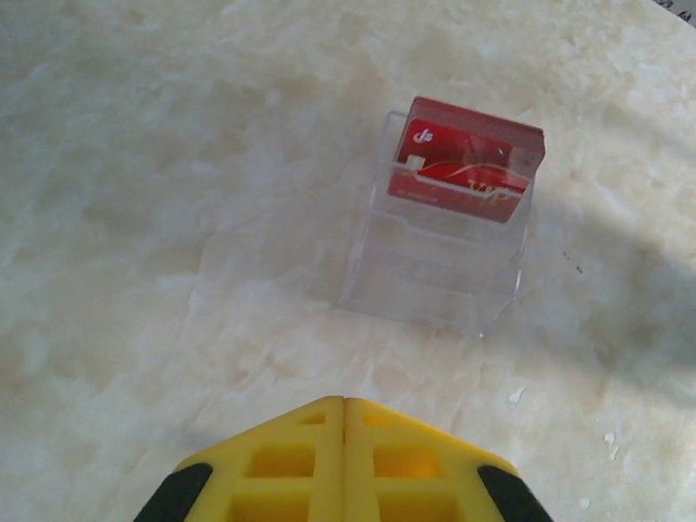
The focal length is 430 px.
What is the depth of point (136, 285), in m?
0.276
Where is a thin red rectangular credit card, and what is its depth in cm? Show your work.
Pixel: (472, 162)
Edge pixels: (401, 144), (531, 179)
Size in the image = sqrt((531 - 401)**2 + (179 - 144)**2) = 135 px
Actual size ~ 8.5 cm
Depth = focal length * actual size / size in the image = 430 * 8.5 / 135 = 27.1 cm
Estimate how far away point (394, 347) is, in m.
0.290
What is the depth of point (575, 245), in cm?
33.6
